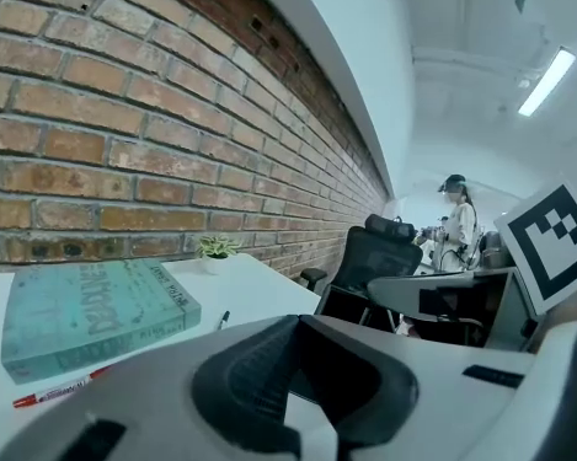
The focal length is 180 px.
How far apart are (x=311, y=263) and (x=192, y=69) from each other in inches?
40.09

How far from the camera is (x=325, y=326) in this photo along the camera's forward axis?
0.091 m

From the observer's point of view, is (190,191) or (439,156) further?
(439,156)

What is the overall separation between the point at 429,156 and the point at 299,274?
11.072 ft

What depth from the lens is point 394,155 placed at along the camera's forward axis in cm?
153.6

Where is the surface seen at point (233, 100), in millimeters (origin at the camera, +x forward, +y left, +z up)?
(377, 134, 309)

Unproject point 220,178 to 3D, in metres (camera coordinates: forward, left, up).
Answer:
(0.436, 0.168, 0.127)

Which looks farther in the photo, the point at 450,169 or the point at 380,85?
the point at 450,169

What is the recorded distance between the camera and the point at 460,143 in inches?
90.40

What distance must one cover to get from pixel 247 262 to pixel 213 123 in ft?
1.202

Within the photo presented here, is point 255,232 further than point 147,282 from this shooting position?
Yes

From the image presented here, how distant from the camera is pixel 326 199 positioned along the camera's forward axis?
37.94 inches

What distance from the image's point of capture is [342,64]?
460 mm

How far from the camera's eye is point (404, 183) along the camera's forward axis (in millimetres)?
3081

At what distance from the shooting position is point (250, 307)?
0.326 metres

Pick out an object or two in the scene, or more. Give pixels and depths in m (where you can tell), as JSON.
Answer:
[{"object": "black marker", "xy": [224, 319], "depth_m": 0.271}, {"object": "red marker", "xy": [57, 390]}, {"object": "person", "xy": [457, 213]}, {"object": "book", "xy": [101, 311]}]

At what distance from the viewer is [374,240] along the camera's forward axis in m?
1.188

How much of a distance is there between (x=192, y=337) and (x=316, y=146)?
0.749 meters
